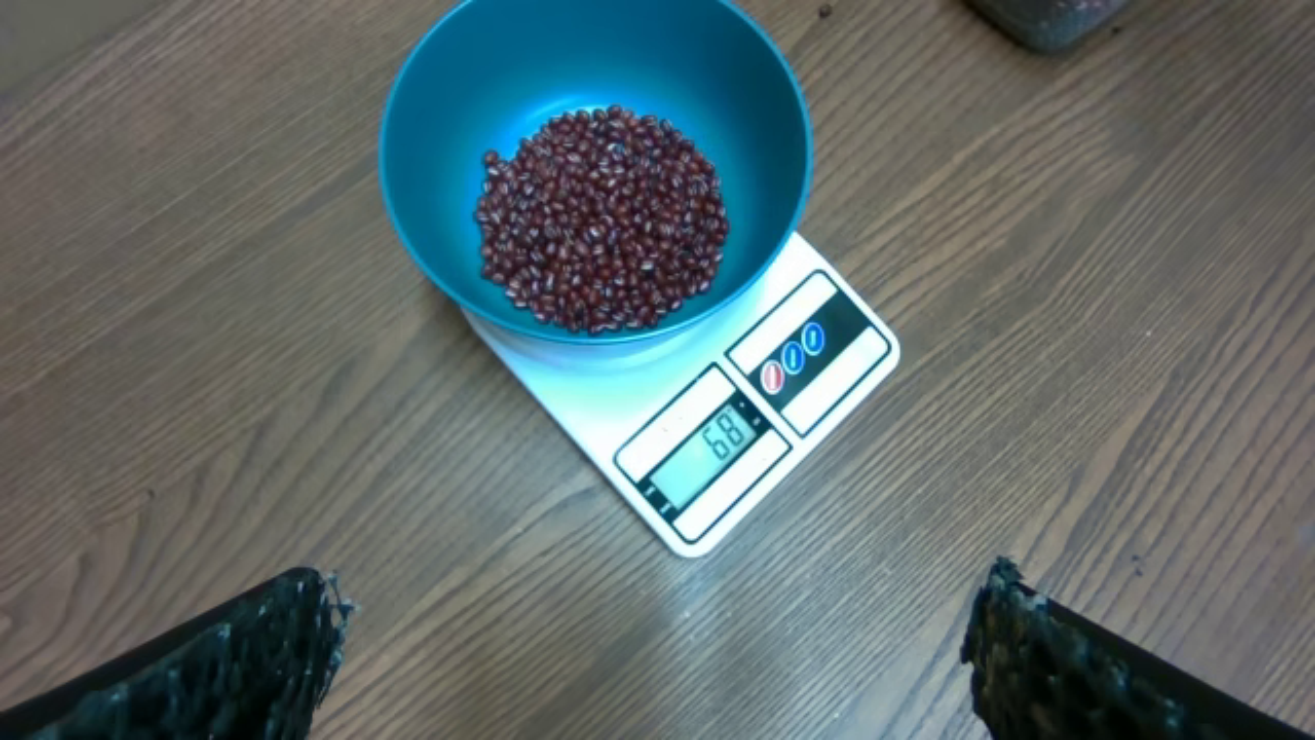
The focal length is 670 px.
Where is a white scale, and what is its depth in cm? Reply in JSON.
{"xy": [695, 410], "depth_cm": 31.2}
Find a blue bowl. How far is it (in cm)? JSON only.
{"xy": [522, 60], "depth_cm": 30.2}
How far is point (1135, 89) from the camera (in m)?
0.397
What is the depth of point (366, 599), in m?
0.303
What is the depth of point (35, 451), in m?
0.315
